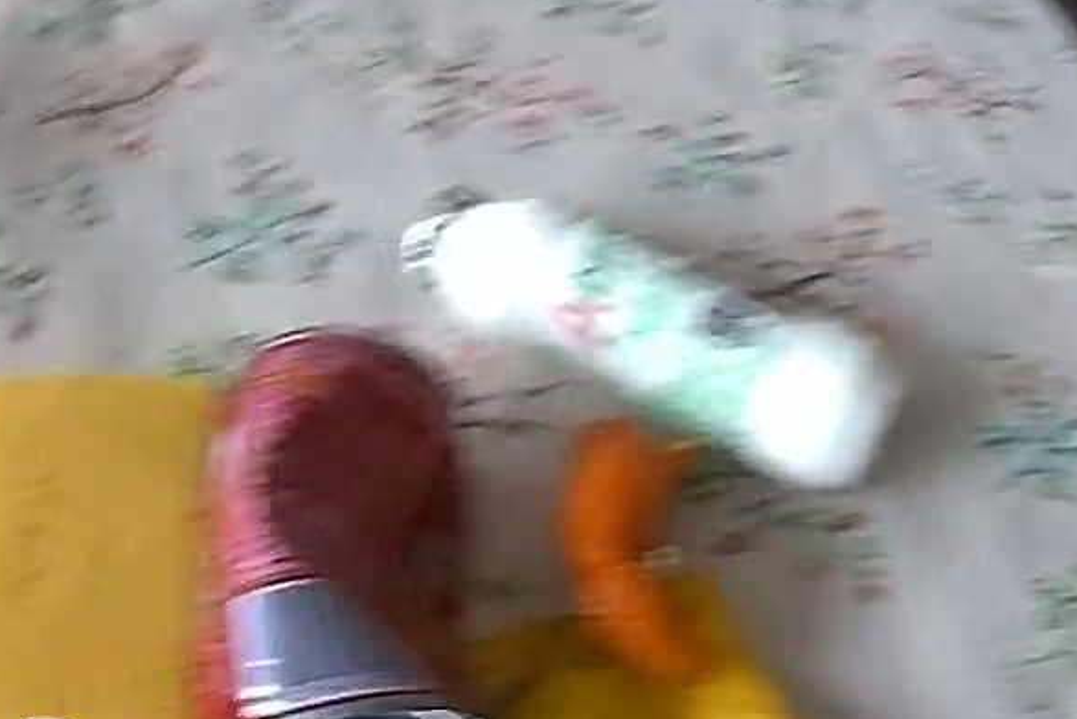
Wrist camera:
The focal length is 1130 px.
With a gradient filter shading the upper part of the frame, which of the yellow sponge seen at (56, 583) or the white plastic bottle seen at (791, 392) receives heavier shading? the white plastic bottle
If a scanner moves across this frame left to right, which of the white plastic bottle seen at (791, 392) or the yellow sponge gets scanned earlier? the yellow sponge
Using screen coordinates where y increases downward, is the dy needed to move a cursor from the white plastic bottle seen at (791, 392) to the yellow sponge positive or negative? positive
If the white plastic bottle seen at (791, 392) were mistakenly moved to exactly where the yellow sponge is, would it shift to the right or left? left
